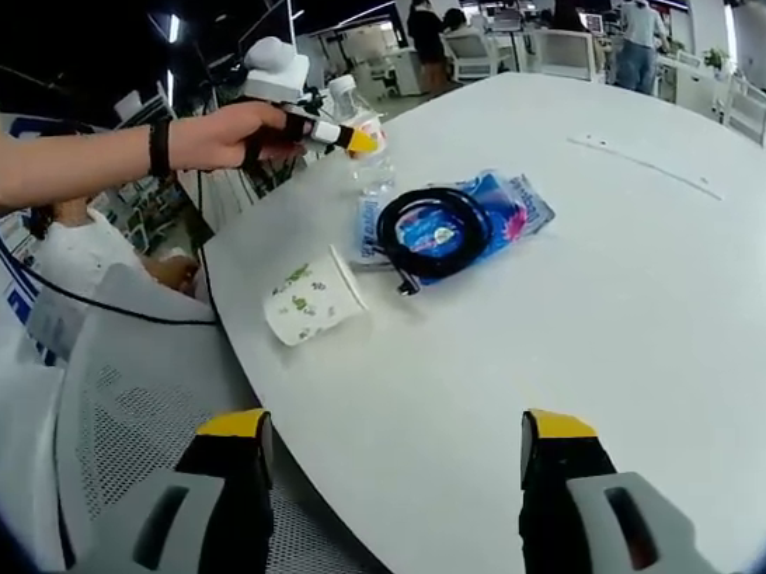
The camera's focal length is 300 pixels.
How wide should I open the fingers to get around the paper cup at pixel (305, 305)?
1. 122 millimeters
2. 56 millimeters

2. 56 millimeters

